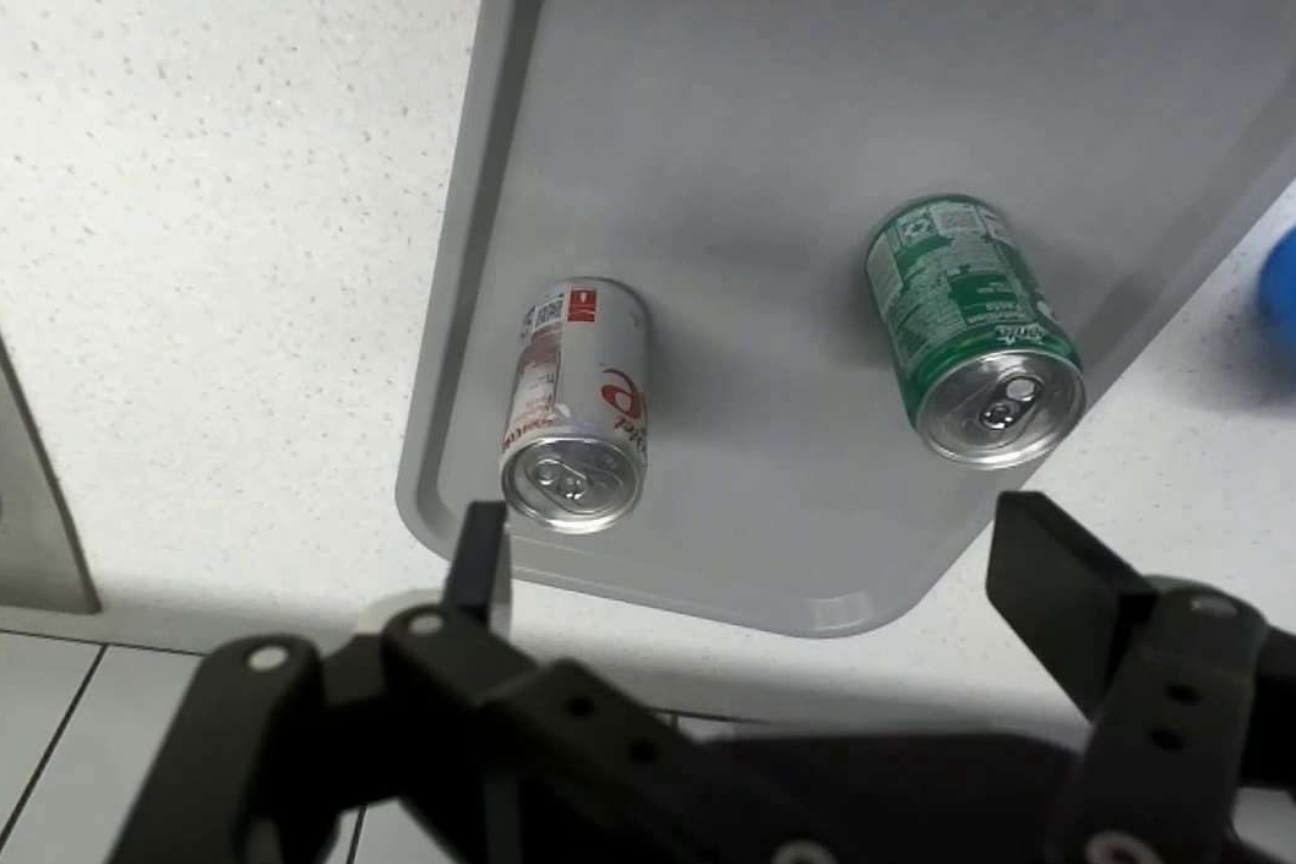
Query: How broad is the silver can near (581, 380) (centimetres)? Round it.
Result: 5 centimeters
Query: Estimate the distance between the camera and the green can near (967, 308). Answer in centimetres. Round it.
Result: 30 centimeters
